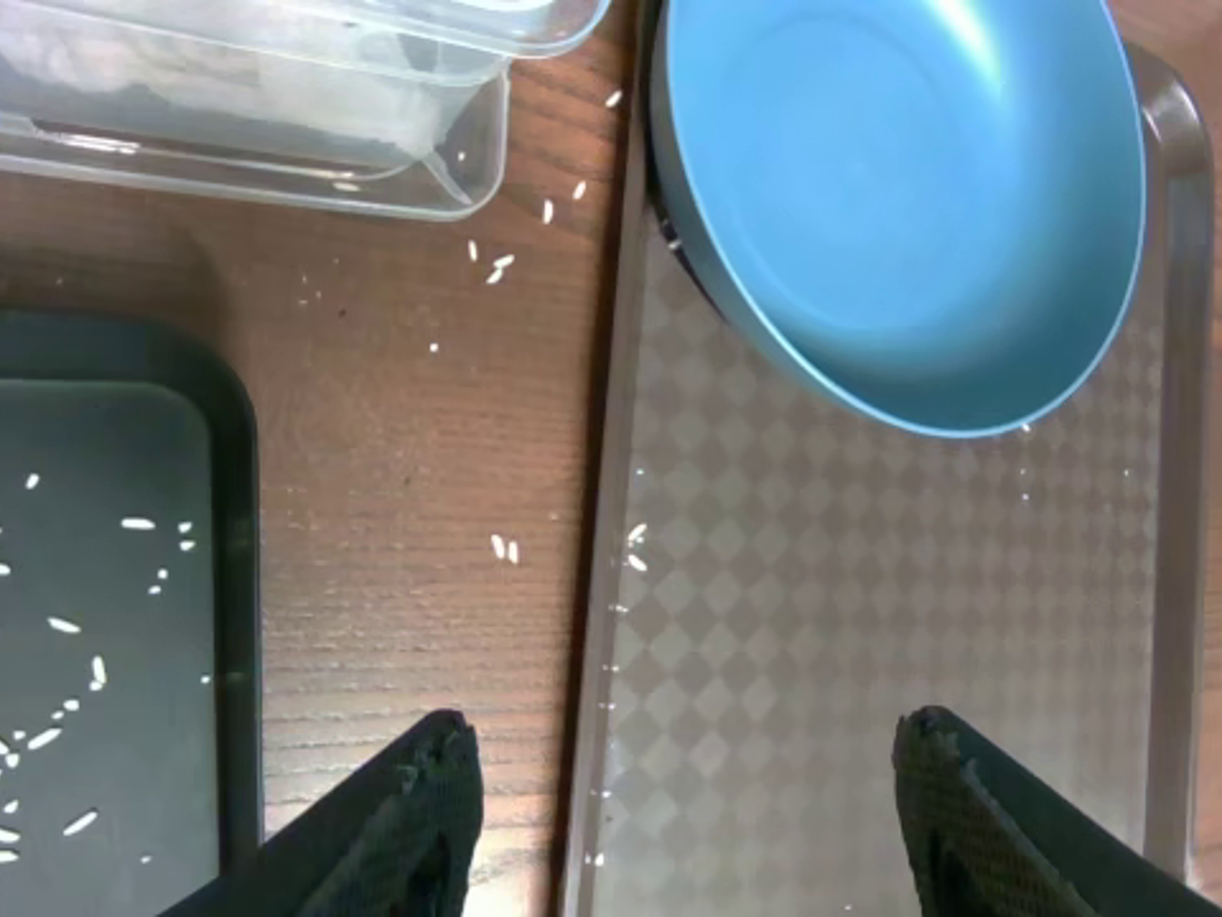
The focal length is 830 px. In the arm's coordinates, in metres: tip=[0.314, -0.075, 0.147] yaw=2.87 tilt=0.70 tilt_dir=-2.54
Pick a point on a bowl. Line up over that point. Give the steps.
Bowl: at (897, 141)
Spot straight below the gripper: (409, 604)
Gap right in the image ≈ 0.172 m
Gap up in the image ≈ 0.167 m
Image right, in the arm's axes = (cos(yaw), sin(yaw)) = (cos(2.87), sin(2.87)) = (-0.963, 0.268)
Image up, in the arm's axes = (-sin(yaw), cos(yaw)) = (-0.268, -0.963)
Move = gap right · image right + gap up · image up = 0.172 · (-0.963, 0.268) + 0.167 · (-0.268, -0.963) = (-0.210, -0.115) m
Goal = tip + move = (0.314, -0.075) + (-0.210, -0.115) = (0.104, -0.190) m
Length of the move = √((-0.210)² + (-0.115)²) = 0.239 m
Already lined up (within 0.02 m)? 0.239 ≥ 0.02, so no
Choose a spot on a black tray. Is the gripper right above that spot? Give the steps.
Black tray: at (77, 398)
Spot straight below the gripper: (409, 604)
Gap right in the image ≈ -0.079 m
Gap up in the image ≈ 0.052 m
Image right, in the arm's axes = (cos(yaw), sin(yaw)) = (cos(2.87), sin(2.87)) = (-0.963, 0.268)
Image up, in the arm's axes = (-sin(yaw), cos(yaw)) = (-0.268, -0.963)
Move = gap right · image right + gap up · image up = -0.079 · (-0.963, 0.268) + 0.052 · (-0.268, -0.963) = (0.062, -0.071) m
Goal = tip + move = (0.314, -0.075) + (0.062, -0.071) = (0.376, -0.146) m
Length of the move = √(0.062² + (-0.071)²) = 0.094 m
Lined up (within 0.02 m)? 0.094 ≥ 0.02, so no
